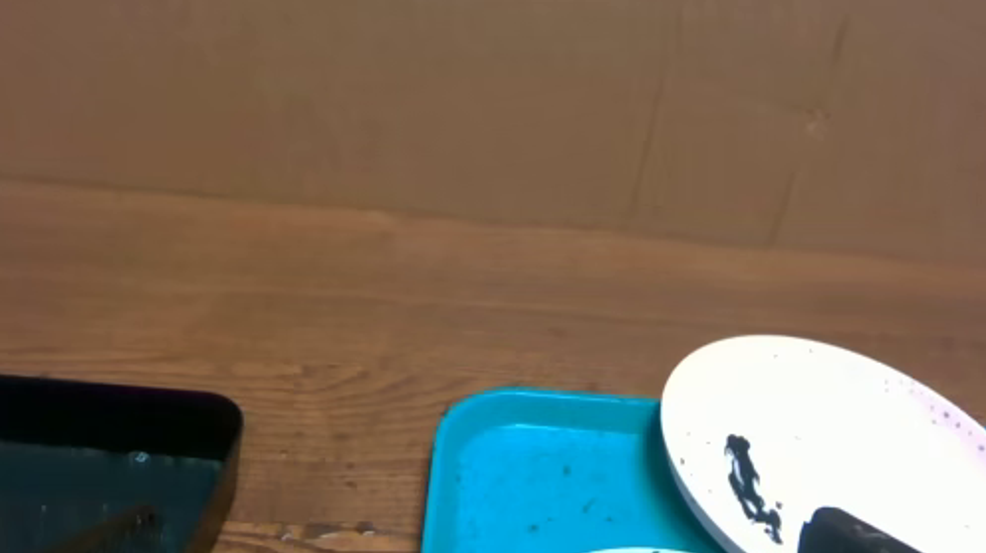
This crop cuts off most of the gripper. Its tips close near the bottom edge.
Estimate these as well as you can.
Euclidean distance, fingertips → the black tray at x=10, y=474 in cm?
=> about 29.9 cm
